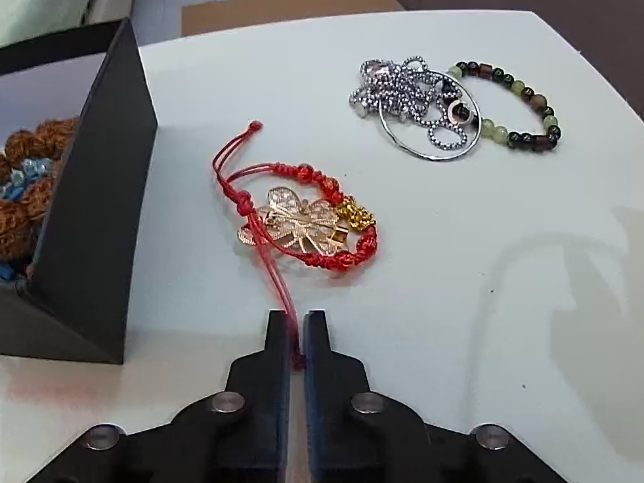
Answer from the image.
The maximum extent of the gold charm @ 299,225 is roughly 3.4 centimetres.
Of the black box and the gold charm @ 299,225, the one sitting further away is the gold charm.
